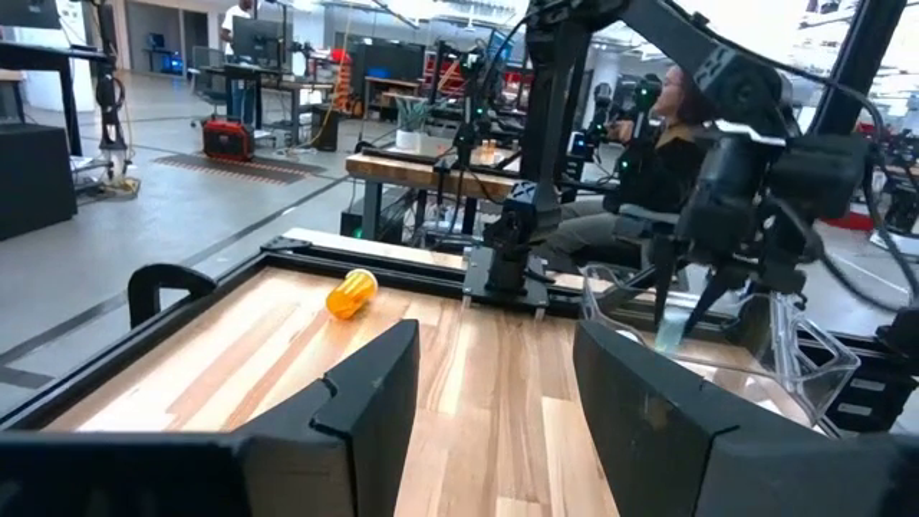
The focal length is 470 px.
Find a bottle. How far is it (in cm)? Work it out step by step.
Pixel: (359, 287)
Edges: (332, 313), (371, 273)
Size in the image = √((371 - 332)² + (313 - 273)²) = 56 px
Physical size ≈ 7.8 cm
Depth = focal length × physical size / size in the image = 470 × 7.8 / 56 = 65.5 cm
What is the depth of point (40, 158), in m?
2.668
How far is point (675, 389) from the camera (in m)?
0.071
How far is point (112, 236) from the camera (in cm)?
276.9
